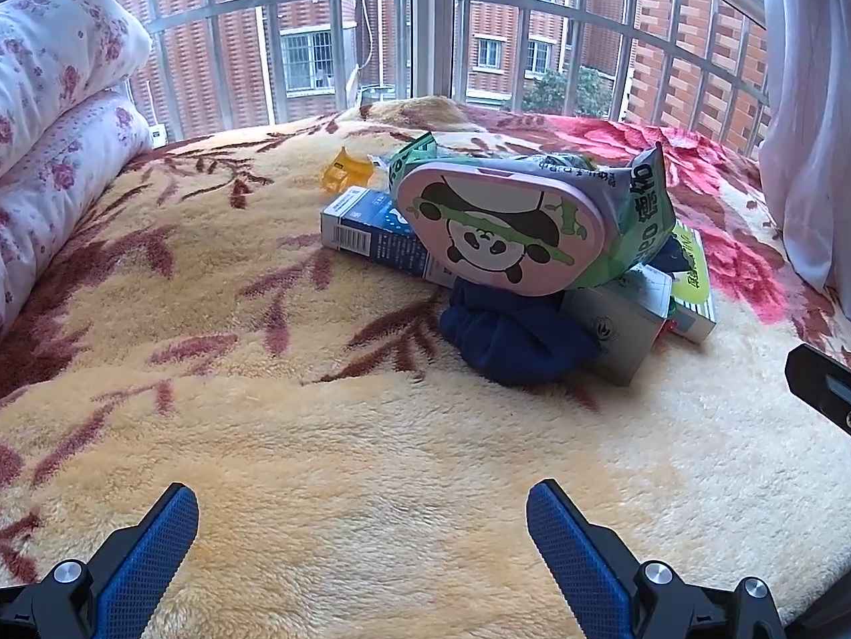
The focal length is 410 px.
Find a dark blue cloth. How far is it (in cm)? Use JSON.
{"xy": [515, 337], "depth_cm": 21.1}
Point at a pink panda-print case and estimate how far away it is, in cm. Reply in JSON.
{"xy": [503, 227], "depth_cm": 18.9}
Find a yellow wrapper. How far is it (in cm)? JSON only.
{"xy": [347, 170], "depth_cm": 35.3}
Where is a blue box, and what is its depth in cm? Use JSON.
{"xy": [376, 237], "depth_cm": 27.6}
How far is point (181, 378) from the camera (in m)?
0.22
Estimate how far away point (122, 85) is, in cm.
42.3
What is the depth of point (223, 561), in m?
0.15
